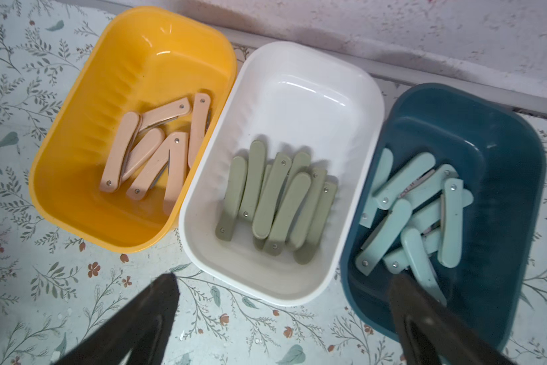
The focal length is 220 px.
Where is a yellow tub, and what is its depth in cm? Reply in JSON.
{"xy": [159, 57], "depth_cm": 31.8}
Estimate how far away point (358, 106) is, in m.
0.291
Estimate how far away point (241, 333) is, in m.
0.270
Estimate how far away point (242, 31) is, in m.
0.354
